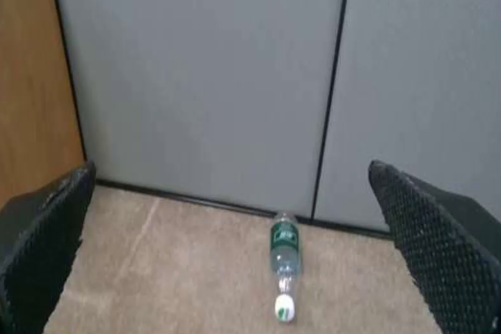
Question: the small bottle broader than 5 inches
Answer yes or no.
Answer: No

Question: What's the range from the camera to the small bottle, in inches?
Answer: About 22.1 inches

